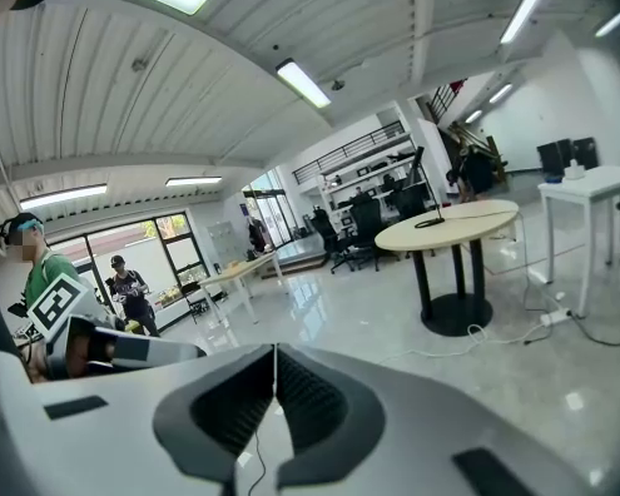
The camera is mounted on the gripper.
[request] What's the depth of the desk lamp at (417, 163) in this frame? Round it.
[reply] The depth is 111 centimetres.
[request] What's the depth of the spot at (263, 322) in this frame? Round it.
[reply] The depth is 236 centimetres.
[request] What's the depth of the spot at (417, 253) in this frame? Round it.
[reply] The depth is 126 centimetres.
[request] What's the depth of the spot at (259, 102) in this frame? Round it.
[reply] The depth is 220 centimetres.
[request] What's the depth of the spot at (174, 282) in this frame? Round it.
[reply] The depth is 382 centimetres.
